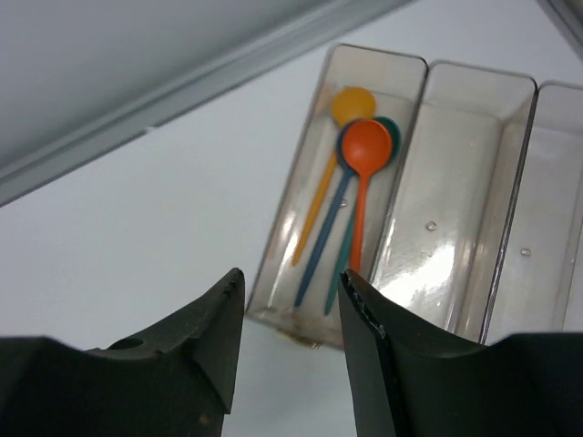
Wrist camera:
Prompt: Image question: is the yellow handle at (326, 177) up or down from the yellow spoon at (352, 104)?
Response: Down.

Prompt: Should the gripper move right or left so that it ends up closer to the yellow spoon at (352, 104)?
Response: Right.

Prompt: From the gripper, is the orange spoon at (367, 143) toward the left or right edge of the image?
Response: Right.

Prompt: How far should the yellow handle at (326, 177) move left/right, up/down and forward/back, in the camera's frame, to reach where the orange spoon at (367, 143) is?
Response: Right by 3.2 cm, up by 2.6 cm and back by 2.0 cm.

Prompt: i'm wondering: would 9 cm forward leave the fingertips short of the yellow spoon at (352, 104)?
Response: Yes.

